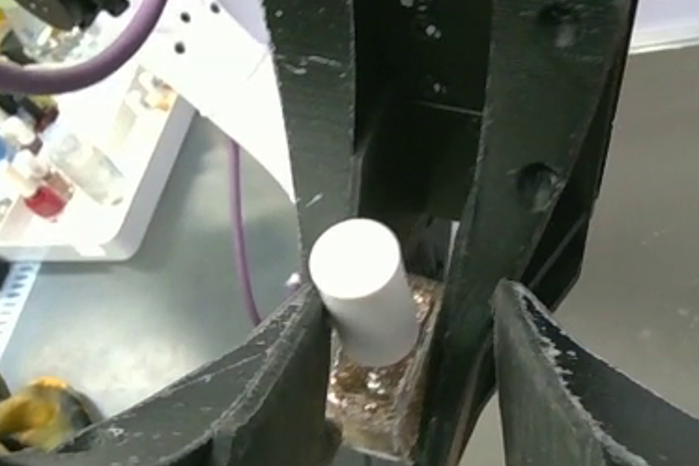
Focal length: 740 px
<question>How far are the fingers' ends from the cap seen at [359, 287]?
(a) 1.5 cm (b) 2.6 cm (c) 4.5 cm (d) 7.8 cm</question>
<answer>b</answer>
